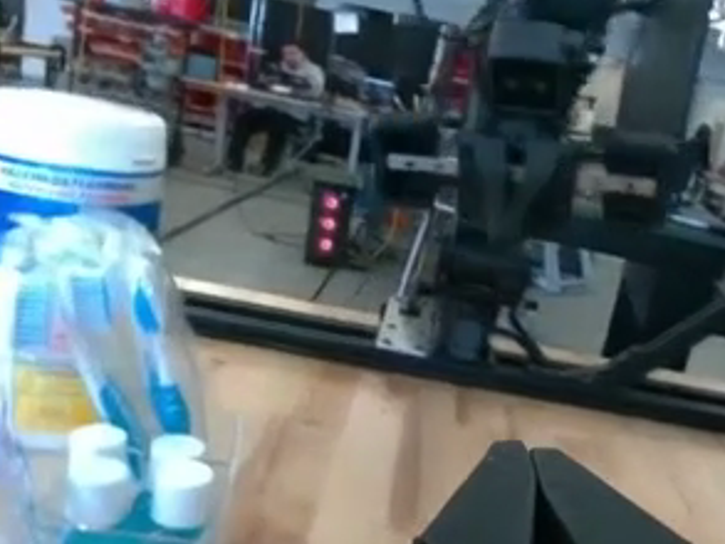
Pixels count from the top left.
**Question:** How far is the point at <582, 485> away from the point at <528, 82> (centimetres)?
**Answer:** It's about 38.5 centimetres.

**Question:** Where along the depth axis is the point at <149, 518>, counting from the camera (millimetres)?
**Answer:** Somewhere near 228 millimetres.

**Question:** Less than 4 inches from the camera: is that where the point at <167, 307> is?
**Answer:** Nope

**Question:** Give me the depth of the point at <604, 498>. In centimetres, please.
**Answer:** Looks like 8.4 centimetres.

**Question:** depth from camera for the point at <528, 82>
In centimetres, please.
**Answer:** Depth: 44.4 centimetres.

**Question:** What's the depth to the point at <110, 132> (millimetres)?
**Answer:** The point at <110, 132> sits about 315 millimetres away.

